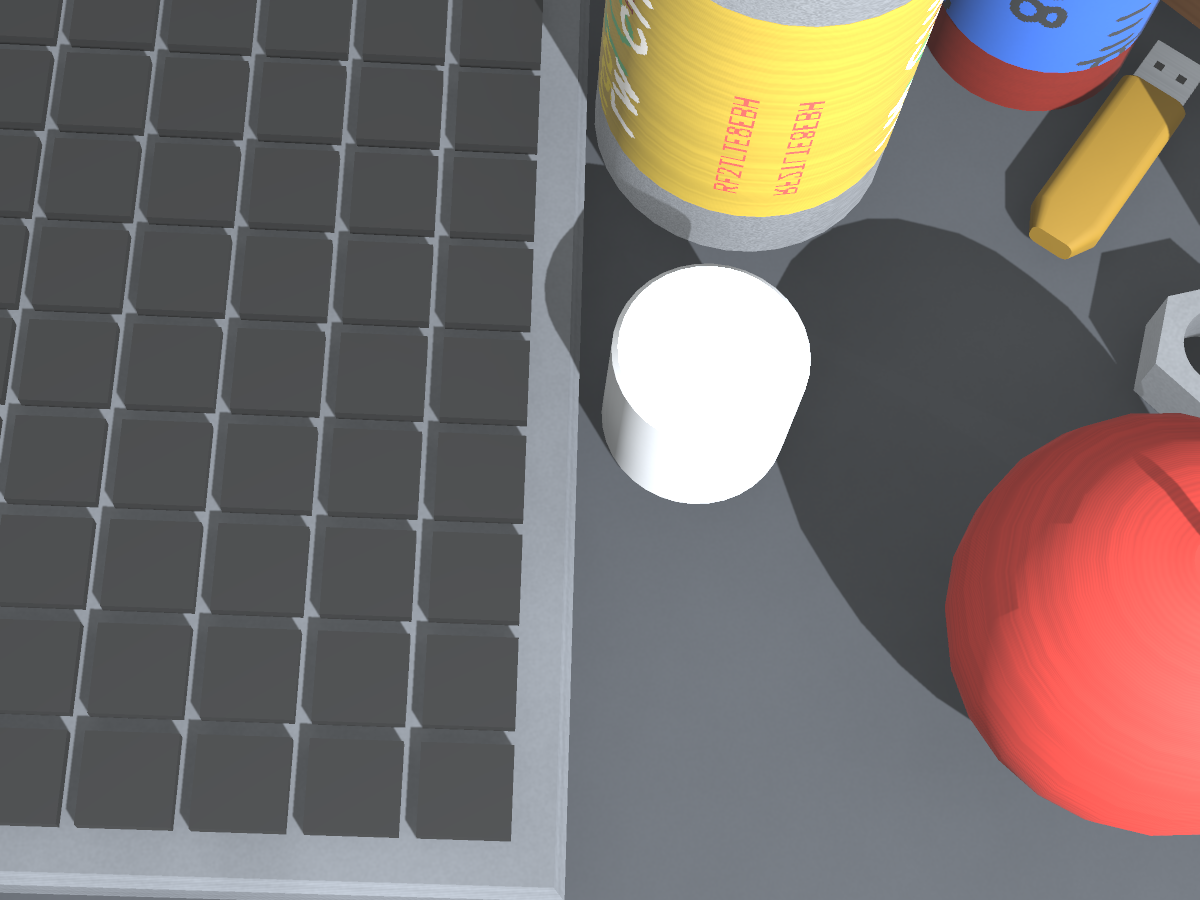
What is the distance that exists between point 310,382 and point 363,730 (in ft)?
0.213

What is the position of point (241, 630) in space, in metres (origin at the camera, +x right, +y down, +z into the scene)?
(-0.062, 0.031, 0.334)

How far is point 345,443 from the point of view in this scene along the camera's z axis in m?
0.347

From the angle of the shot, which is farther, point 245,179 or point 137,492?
point 245,179

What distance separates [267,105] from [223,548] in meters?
0.090

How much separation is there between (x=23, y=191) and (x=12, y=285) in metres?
0.020

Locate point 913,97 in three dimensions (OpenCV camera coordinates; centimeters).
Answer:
(6.5, -7.3, 40.0)

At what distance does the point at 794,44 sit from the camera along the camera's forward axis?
0.315 meters

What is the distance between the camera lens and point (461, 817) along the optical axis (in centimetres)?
32.5

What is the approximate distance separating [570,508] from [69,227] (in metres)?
0.109

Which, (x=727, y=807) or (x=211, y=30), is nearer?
(x=727, y=807)

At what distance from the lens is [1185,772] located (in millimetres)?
299

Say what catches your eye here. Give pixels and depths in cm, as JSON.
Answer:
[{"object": "cylinder", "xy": [703, 382], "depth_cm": 33.9}]

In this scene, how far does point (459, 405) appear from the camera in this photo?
13.83 inches

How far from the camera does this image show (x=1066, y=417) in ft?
1.234

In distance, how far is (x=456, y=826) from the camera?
1.063 ft

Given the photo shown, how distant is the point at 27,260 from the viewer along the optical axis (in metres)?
0.360
